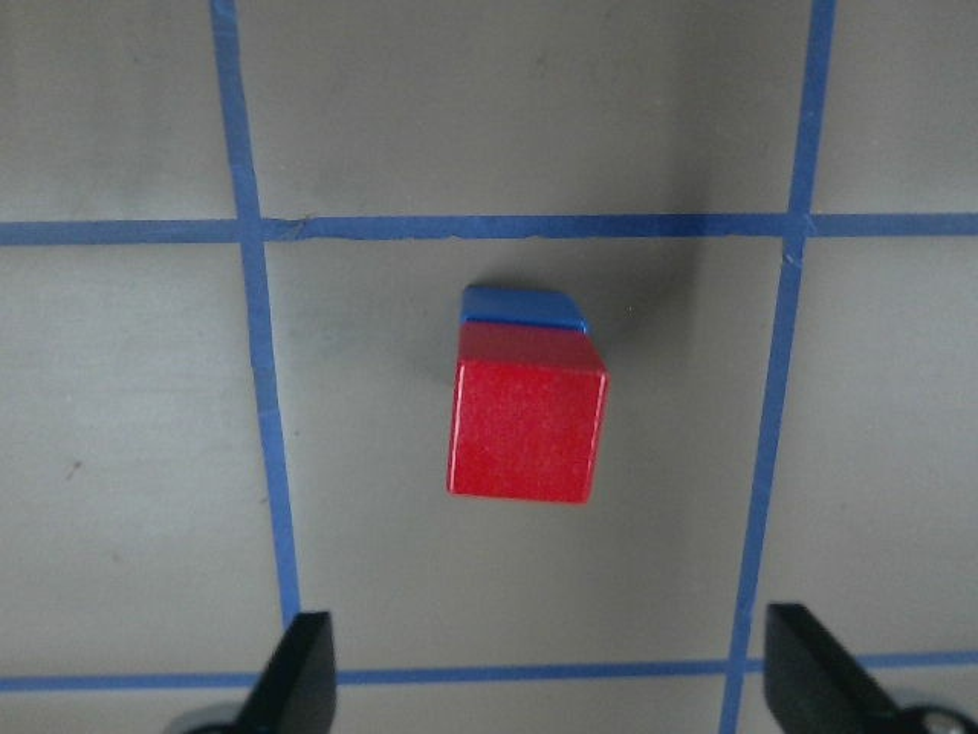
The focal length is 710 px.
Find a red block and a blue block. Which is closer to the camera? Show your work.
Red block: pixel (531, 386), depth ≈ 22.9 cm
Blue block: pixel (547, 309), depth ≈ 28.6 cm
Compare the depths: 22.9 < 28.6
Closer to the camera: red block
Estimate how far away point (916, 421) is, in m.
0.343
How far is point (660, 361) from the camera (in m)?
0.328
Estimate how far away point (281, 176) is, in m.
0.296
